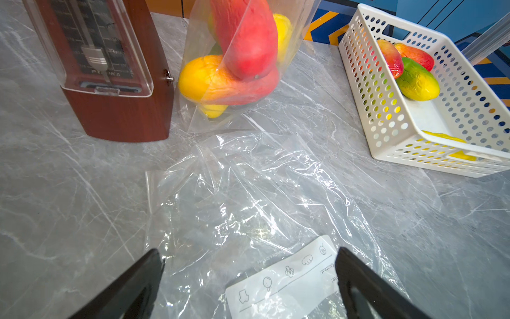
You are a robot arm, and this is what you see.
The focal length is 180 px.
How much does the wrist need to advance for the fingertips to be even with the brown wooden metronome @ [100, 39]? Answer in m. A rough figure will do. About 0.11 m.
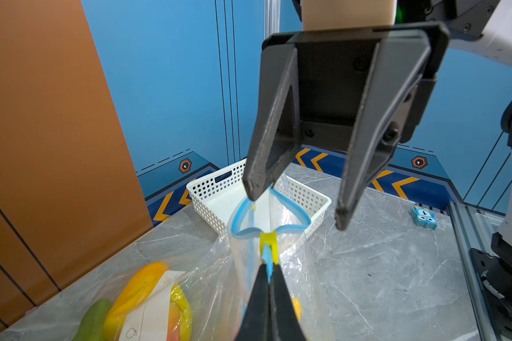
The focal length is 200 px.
How much does the wrist need to advance for the fingertips to be even with the green mango? Answer in m. A rough figure will do. About 0.12 m.
